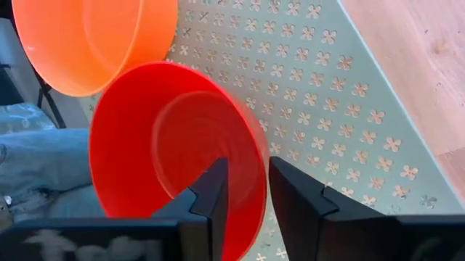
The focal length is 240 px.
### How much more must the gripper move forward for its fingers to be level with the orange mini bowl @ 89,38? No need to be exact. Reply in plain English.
Moving straight along its axis, the tool tip reaches the level of the orange mini bowl @ 89,38 after 0.12 meters.

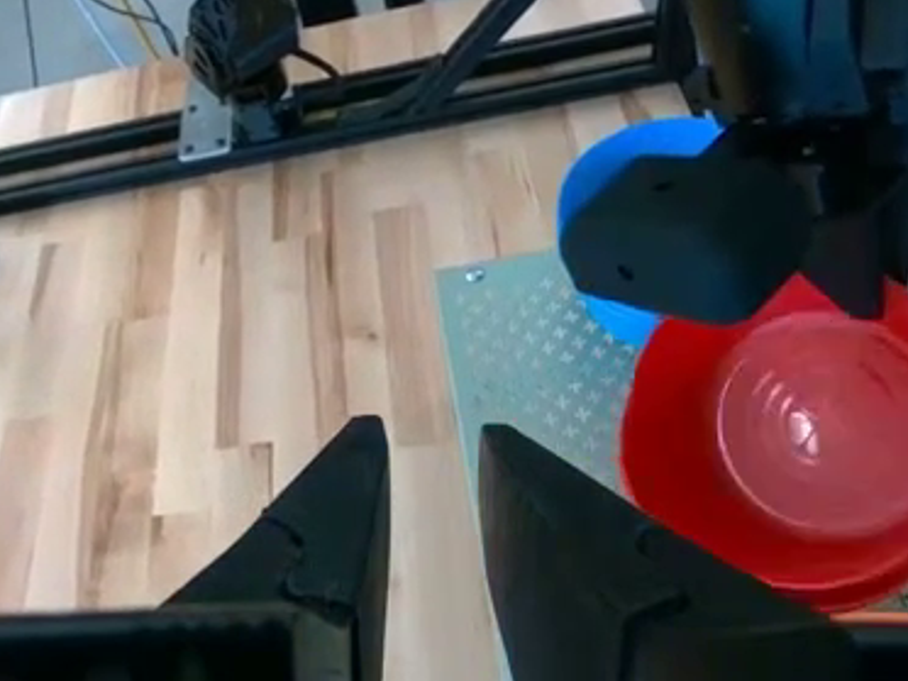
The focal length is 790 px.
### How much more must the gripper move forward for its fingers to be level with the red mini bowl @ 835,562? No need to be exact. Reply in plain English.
Moving straight along its axis, the tool tip reaches the level of the red mini bowl @ 835,562 after 0.14 meters.

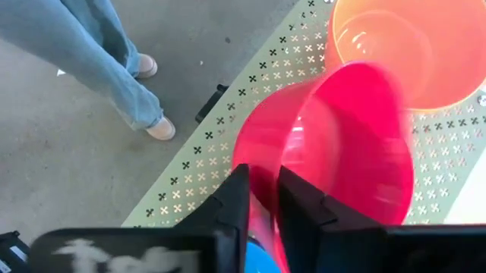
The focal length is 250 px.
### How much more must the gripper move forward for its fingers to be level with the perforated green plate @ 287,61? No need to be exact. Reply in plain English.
Moving straight along its axis, the tool tip reaches the level of the perforated green plate @ 287,61 after 0.14 meters.

